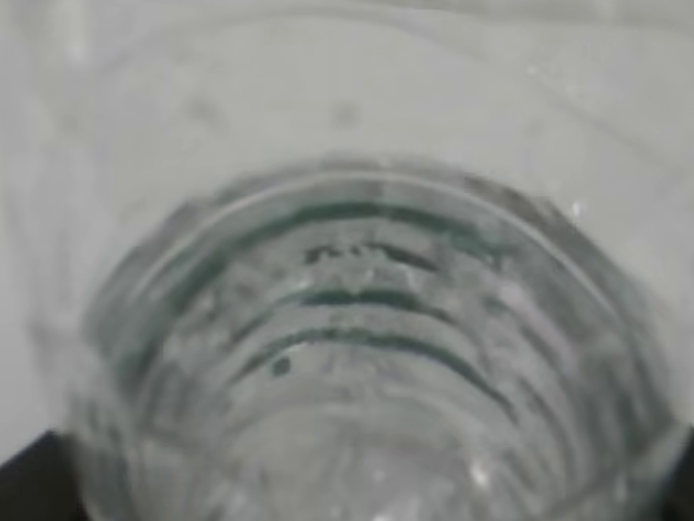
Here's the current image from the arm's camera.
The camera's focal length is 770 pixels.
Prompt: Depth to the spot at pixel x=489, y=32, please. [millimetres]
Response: Roughly 331 millimetres.

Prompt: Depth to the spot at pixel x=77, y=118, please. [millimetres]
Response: Roughly 280 millimetres.

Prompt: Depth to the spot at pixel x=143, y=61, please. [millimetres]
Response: Roughly 313 millimetres.

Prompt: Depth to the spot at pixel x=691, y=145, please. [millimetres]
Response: Roughly 256 millimetres.

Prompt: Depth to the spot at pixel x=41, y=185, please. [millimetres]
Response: Roughly 249 millimetres.

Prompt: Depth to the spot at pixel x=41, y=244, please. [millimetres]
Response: Roughly 228 millimetres.

